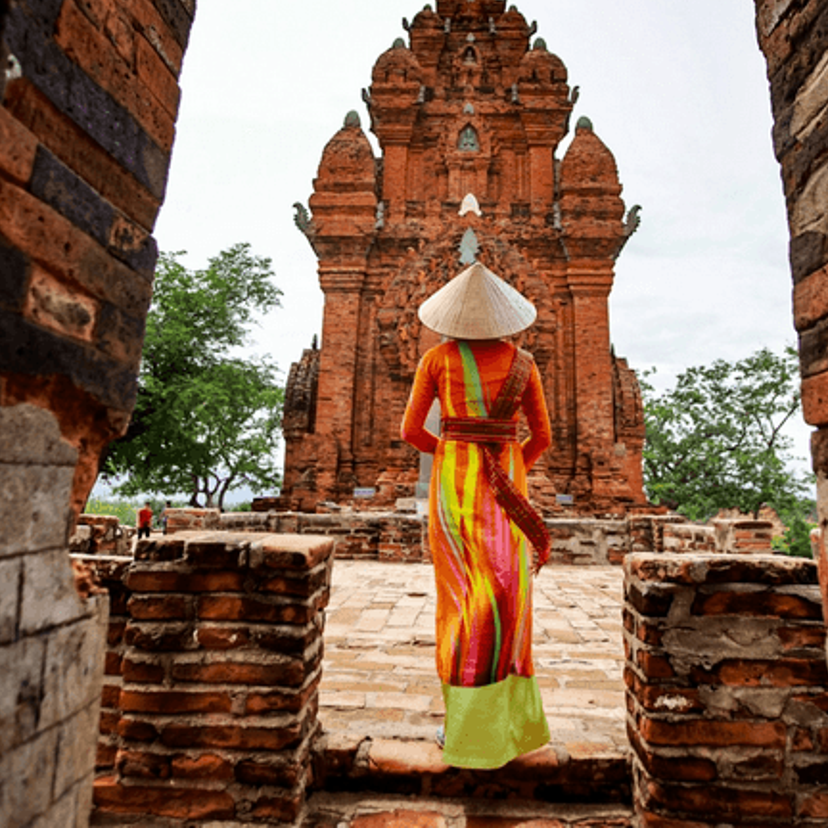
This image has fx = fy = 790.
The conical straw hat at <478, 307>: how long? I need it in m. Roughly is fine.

Roughly 0.4 meters.

